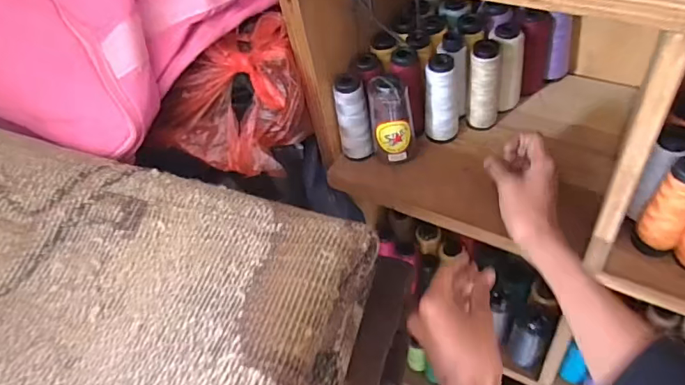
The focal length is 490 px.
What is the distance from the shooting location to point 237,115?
0.53m

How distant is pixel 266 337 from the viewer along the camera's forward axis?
1.127 feet

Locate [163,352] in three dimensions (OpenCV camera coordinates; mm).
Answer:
(-128, 116, 364)

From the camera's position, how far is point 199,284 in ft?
1.29

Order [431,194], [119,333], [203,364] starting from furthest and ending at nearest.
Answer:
1. [431,194]
2. [119,333]
3. [203,364]

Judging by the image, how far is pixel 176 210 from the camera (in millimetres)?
438

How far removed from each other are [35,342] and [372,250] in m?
0.27

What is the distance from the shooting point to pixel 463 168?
1.937 ft

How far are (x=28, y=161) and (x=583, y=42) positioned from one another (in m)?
0.67

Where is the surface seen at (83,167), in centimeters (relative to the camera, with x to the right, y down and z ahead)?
(-23.6, -2.3, 47.2)

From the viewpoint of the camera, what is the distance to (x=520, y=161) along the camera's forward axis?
0.52m

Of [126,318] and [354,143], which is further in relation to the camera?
[354,143]

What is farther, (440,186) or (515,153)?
(440,186)

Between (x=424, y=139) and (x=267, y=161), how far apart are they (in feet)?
0.73

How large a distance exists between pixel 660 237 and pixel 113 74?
1.774 feet

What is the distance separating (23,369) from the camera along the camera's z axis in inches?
15.25

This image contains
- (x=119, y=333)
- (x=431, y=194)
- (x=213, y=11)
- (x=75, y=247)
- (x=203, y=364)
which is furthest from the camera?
(x=431, y=194)

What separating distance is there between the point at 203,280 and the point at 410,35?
0.40m

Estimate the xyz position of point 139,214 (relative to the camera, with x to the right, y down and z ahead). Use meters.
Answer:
(-0.176, 0.019, 0.443)

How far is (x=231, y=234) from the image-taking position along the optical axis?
0.41 metres

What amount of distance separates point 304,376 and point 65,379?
0.18 m

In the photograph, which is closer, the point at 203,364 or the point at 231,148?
the point at 203,364

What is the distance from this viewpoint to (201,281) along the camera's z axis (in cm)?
39.4
